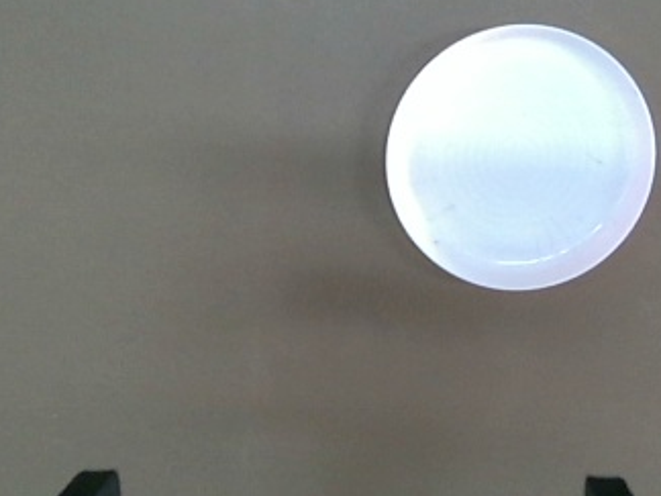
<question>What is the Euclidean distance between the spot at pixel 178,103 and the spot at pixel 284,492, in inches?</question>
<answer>~12.2 in</answer>
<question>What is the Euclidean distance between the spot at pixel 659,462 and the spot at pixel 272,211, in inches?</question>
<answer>~14.0 in</answer>
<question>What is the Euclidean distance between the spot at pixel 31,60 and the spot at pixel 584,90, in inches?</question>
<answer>~15.0 in</answer>
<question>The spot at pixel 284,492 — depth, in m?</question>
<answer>~0.634 m</answer>
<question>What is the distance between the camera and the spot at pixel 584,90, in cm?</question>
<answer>~52.1 cm</answer>
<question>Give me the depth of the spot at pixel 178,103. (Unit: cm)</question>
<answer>~55.7 cm</answer>
